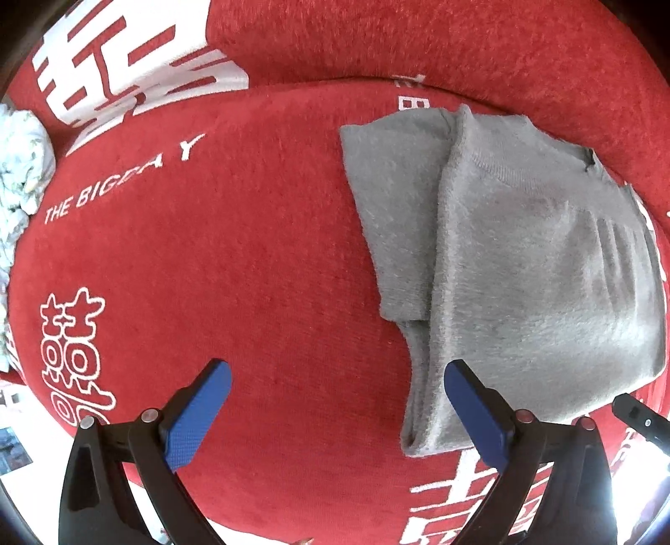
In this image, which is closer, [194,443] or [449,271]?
[194,443]

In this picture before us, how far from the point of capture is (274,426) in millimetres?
172

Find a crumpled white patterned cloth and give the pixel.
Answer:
[21,167]

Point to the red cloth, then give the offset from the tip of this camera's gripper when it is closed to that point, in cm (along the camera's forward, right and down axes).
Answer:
[230,251], offset (5.5, -8.0, -6.0)

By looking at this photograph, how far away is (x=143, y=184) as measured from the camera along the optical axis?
18.9cm

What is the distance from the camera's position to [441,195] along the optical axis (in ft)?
0.531

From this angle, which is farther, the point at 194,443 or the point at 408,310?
the point at 408,310

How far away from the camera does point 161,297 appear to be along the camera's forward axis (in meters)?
0.177

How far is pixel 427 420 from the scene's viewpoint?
0.133 m

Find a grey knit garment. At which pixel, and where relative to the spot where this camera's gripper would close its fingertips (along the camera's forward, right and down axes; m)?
(523, 273), offset (0.019, 0.133, -0.043)

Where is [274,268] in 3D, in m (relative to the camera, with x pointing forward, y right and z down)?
(0.185, -0.045, -0.012)

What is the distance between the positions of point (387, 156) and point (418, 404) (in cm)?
17.3

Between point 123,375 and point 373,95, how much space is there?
1.155ft

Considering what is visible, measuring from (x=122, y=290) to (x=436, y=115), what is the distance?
32.3 cm

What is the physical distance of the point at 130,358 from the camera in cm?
16.9

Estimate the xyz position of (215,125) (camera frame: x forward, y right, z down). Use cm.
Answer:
(19.7, -11.8, -15.5)

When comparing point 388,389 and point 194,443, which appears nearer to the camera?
point 194,443

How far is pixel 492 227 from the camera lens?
16.0 cm

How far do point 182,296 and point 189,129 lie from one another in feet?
0.564

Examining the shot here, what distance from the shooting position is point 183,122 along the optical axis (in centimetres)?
20.1
